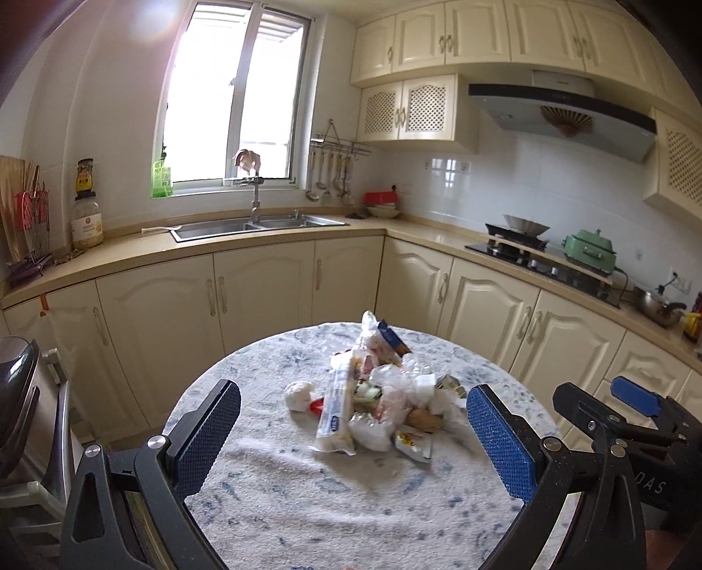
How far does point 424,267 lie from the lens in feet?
4.272

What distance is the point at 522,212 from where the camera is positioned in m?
1.342

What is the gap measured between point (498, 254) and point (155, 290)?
1.400 meters

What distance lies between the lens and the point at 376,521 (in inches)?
7.96

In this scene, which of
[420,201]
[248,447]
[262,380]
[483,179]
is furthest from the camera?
[420,201]

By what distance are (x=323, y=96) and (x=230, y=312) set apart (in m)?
1.516

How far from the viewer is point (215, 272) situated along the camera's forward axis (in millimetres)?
941

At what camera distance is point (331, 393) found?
319mm

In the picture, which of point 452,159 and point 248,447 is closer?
point 248,447

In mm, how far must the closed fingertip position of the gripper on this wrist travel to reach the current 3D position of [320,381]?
275

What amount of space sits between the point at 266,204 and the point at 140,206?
76.4 cm

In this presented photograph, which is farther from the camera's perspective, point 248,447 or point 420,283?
point 420,283

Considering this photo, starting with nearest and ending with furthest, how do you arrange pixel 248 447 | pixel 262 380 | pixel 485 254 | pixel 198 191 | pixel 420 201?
pixel 248 447 < pixel 262 380 < pixel 485 254 < pixel 198 191 < pixel 420 201

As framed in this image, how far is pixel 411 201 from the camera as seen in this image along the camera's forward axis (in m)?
1.914

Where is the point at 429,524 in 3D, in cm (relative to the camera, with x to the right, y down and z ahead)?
(7.5, 21.1, 19.7)

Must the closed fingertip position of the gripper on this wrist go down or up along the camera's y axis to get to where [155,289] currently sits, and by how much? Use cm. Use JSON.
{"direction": "up", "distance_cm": 10.1}

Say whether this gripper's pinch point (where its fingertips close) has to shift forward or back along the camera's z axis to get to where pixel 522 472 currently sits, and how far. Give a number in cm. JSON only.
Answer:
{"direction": "back", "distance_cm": 6.9}

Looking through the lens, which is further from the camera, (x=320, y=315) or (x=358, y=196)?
(x=358, y=196)

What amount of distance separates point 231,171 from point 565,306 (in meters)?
1.827

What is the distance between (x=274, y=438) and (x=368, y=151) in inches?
81.04

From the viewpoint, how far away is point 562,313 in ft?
2.777

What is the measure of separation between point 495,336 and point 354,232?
820 millimetres

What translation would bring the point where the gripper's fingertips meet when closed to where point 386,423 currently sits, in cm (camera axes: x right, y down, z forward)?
(3.8, 9.8, 16.3)

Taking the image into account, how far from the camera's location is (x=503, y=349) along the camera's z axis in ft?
3.540

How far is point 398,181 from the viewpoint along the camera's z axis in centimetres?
194.2

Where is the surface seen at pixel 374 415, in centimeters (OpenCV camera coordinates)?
(2.6, 12.9, 30.9)

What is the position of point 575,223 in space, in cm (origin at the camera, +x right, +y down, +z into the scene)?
(124.4, -47.1, 110.3)
